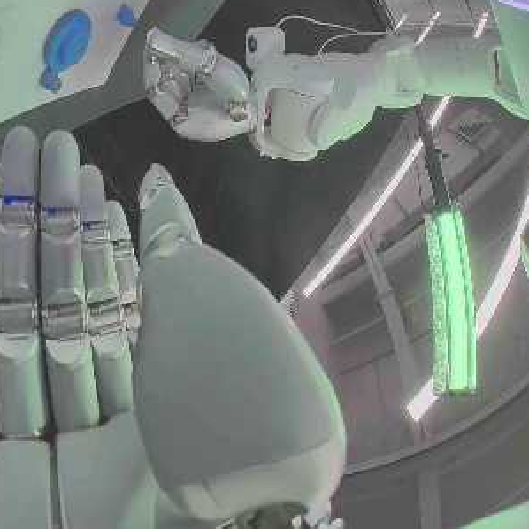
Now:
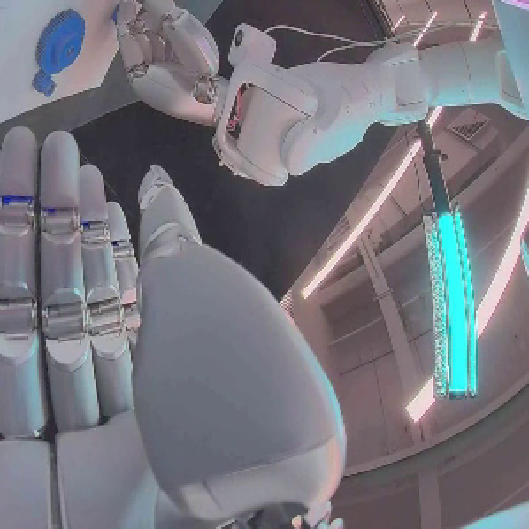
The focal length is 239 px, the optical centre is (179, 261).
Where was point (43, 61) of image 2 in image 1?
[50, 59]
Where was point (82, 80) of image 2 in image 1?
[87, 78]
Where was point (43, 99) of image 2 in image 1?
[50, 96]
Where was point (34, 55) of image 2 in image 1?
[41, 53]
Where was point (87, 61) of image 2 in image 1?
[93, 59]
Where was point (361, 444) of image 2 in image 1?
[361, 444]
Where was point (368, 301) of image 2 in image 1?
[370, 301]
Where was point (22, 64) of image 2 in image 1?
[29, 62]
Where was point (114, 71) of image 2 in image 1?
[118, 70]
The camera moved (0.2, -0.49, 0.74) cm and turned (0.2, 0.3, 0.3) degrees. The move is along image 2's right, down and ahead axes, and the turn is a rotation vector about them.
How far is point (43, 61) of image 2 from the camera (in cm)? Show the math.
Match in image 1: (50, 59)
Lens distortion: too large to triangulate
Estimated depth ~ 18.8 cm
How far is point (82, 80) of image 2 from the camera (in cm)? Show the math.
Match in image 1: (87, 78)
Lens distortion: too large to triangulate
Estimated depth ~ 30.7 cm
